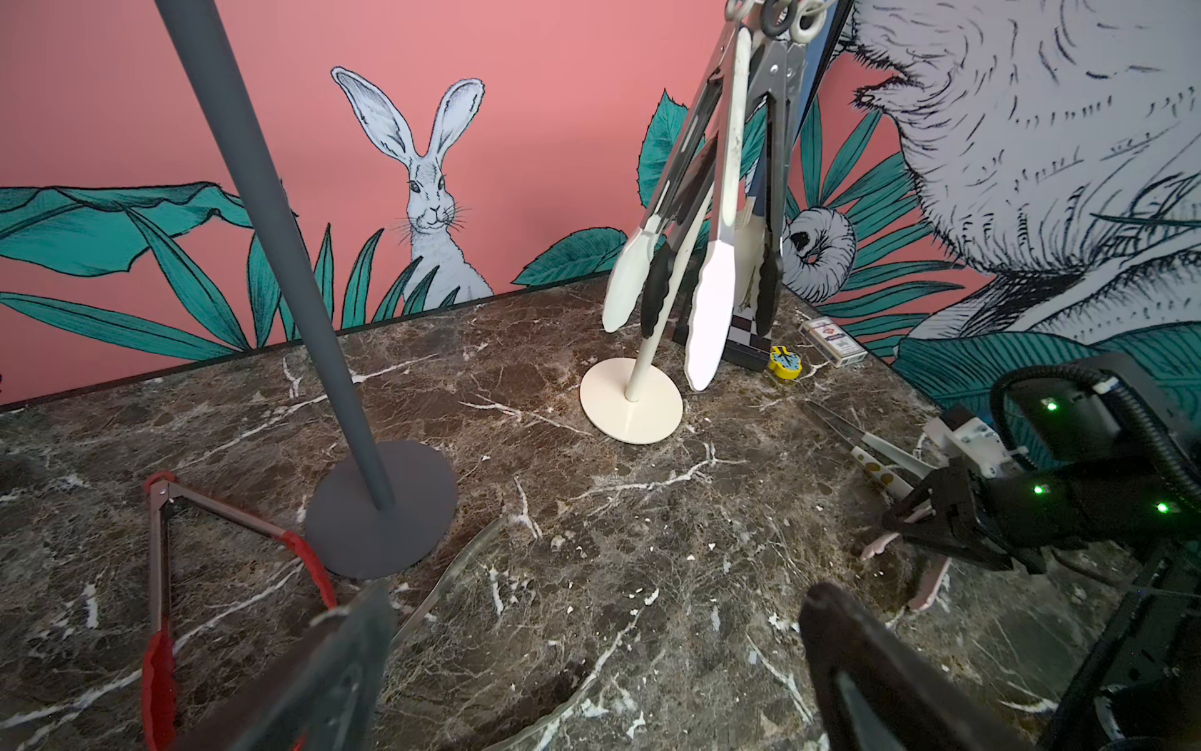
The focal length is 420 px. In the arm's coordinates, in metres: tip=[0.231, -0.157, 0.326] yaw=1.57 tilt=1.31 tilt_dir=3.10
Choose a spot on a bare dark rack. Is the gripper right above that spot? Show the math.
Bare dark rack: pixel (326, 326)
Spot straight below the gripper: below the picture
Error right in the picture ≈ -0.161 m
Error up in the picture ≈ 0.184 m
Picture right, in the arm's axes = (cos(yaw), sin(yaw)) = (cos(1.57), sin(1.57)) = (0.001, 1.000)
Picture up, in the arm's axes = (-sin(yaw), cos(yaw)) = (-1.000, 0.001)
Move = error right × picture right + error up × picture up = -0.161 × (0.001, 1.000) + 0.184 × (-1.000, 0.001) = (-0.184, -0.161) m
Target = tip + move = (0.231, -0.157) + (-0.184, -0.161) = (0.047, -0.318) m
Distance to move = √((-0.184)² + (-0.161)²) = 0.244 m
Lined up (within 0.02 m)? 0.244 ≥ 0.02, so no
